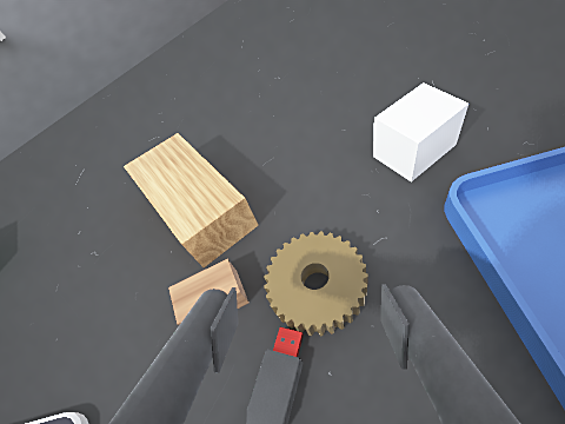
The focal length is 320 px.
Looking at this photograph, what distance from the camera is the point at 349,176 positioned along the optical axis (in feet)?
0.723

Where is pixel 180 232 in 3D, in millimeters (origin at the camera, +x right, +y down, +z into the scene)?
(-55, 11, 183)

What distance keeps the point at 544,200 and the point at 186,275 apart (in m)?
0.215

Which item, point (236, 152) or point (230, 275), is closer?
point (230, 275)

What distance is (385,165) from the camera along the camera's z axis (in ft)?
0.719

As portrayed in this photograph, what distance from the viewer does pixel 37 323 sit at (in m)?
0.204

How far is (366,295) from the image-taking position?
16.9 centimetres

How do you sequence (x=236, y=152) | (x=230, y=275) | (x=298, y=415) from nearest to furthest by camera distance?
(x=298, y=415), (x=230, y=275), (x=236, y=152)

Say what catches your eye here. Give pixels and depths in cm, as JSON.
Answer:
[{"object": "gear", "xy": [323, 300], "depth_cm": 16.2}, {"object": "USB stick", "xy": [277, 381], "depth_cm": 14.8}, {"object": "block", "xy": [204, 282], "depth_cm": 17.8}]

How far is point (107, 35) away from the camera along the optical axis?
2.046 metres

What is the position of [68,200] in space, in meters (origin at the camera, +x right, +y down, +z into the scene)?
(-0.164, -0.009, 0.263)

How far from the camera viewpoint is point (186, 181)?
0.205 meters

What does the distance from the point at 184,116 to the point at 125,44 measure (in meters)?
2.021

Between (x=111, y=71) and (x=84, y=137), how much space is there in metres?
1.754

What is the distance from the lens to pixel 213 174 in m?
0.204

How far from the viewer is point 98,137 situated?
30.6 cm

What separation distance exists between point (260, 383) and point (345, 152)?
6.24 inches

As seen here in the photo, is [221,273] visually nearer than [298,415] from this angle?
No
